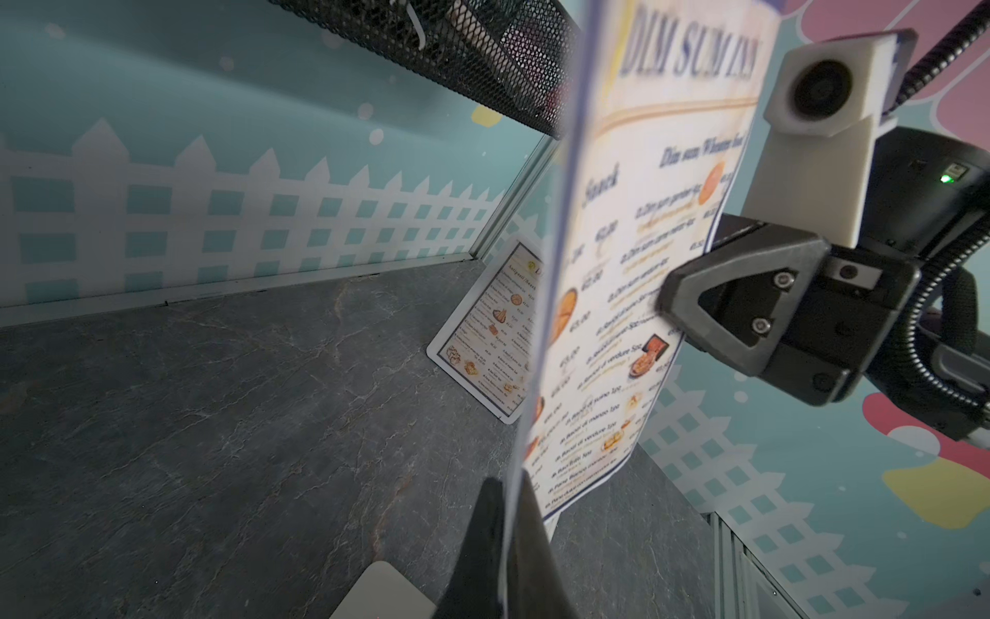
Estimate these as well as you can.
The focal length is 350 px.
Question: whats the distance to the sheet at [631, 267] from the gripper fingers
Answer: 7.1 centimetres

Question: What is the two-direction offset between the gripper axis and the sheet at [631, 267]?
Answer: right by 3.9 centimetres and up by 5.0 centimetres

